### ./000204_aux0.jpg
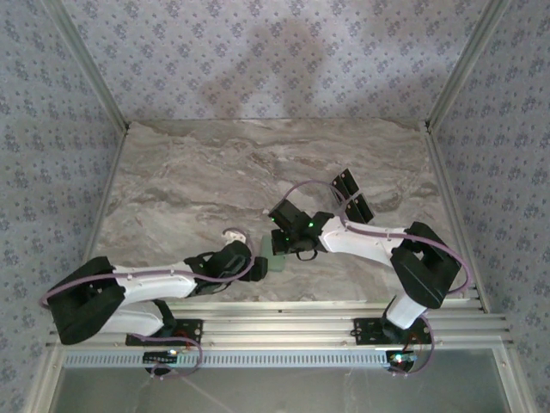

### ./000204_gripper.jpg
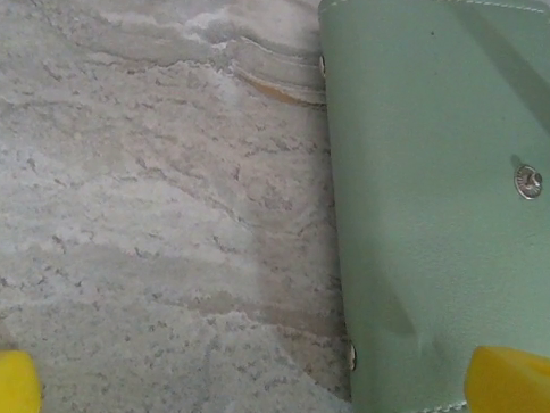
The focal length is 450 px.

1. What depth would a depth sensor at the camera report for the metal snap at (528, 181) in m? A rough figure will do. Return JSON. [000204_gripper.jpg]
{"estimate_m": 0.11}
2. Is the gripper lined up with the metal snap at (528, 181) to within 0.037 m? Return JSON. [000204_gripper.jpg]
{"estimate": false}
